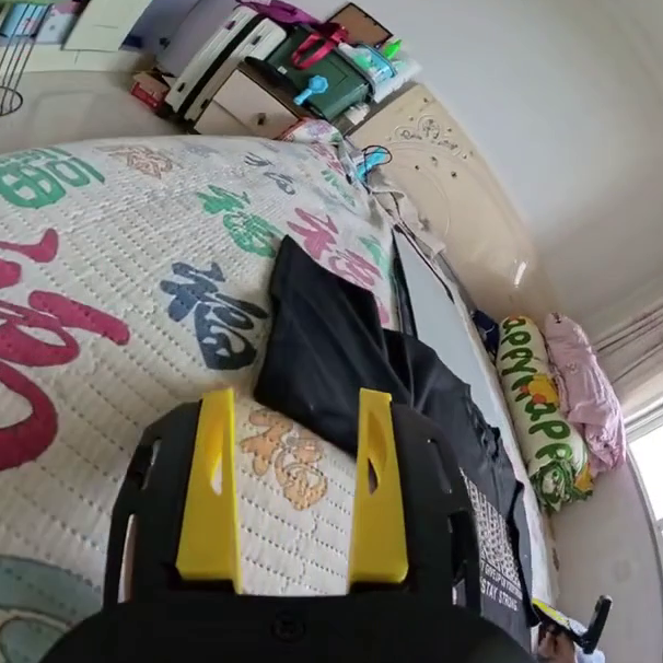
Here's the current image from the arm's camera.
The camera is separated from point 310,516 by 21.1 cm.
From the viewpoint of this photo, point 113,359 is 16.5 cm away.
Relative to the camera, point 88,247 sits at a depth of 19.1 cm.
